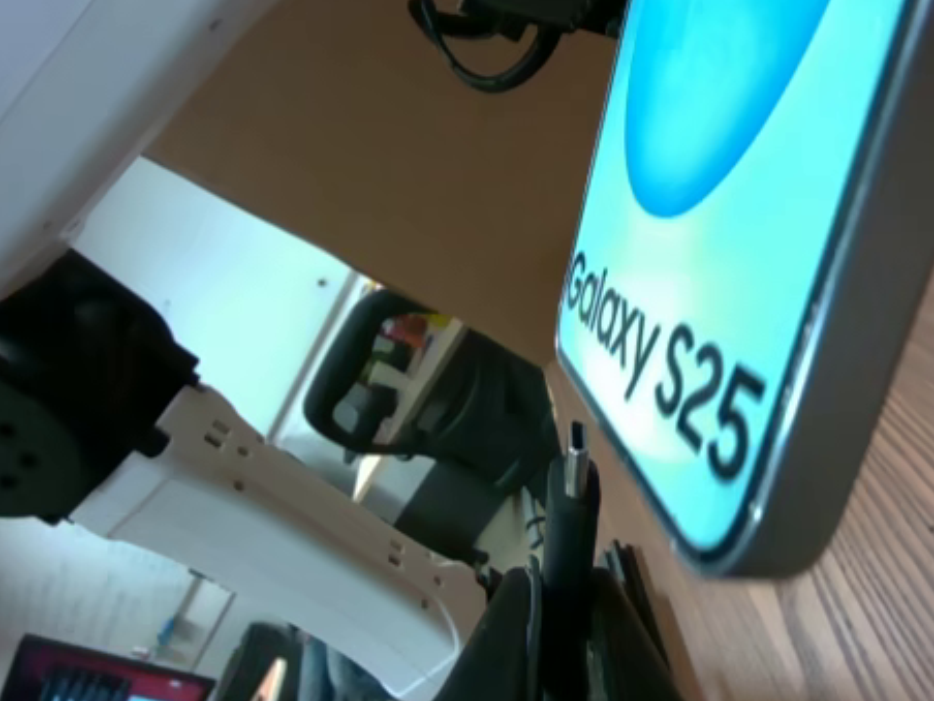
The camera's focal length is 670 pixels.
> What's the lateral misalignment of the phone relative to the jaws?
0.7 inches right.
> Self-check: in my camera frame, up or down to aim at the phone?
Up.
